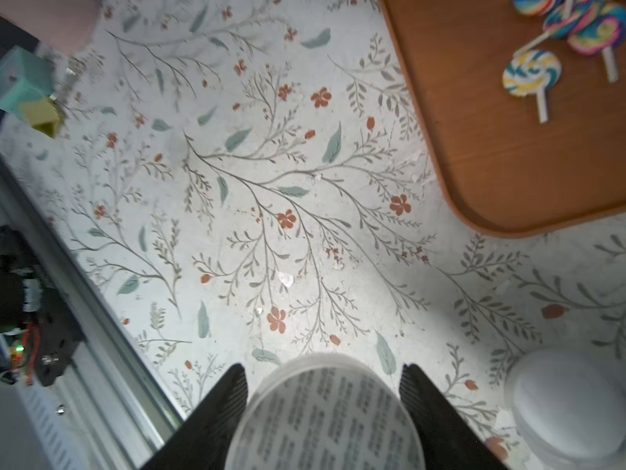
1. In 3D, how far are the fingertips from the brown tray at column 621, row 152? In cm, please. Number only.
18.6
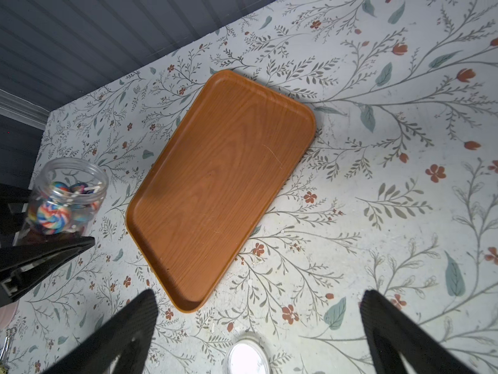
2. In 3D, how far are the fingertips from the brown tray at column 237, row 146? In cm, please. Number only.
24.6
